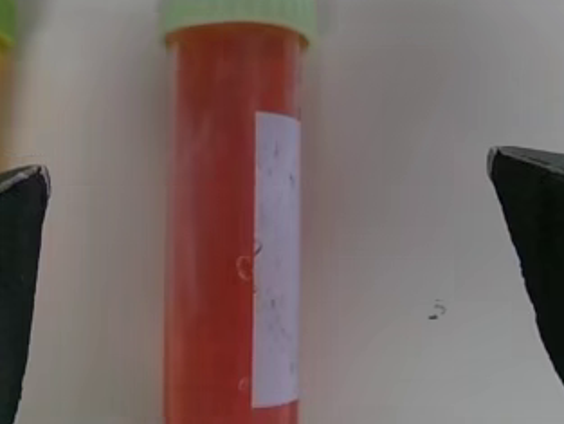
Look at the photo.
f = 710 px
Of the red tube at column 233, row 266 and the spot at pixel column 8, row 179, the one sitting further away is the red tube at column 233, row 266.
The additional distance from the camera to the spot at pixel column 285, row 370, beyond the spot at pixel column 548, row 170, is 6.3 centimetres.
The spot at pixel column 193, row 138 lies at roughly 15.0 centimetres from the camera.
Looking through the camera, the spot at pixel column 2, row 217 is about 8.2 centimetres away.
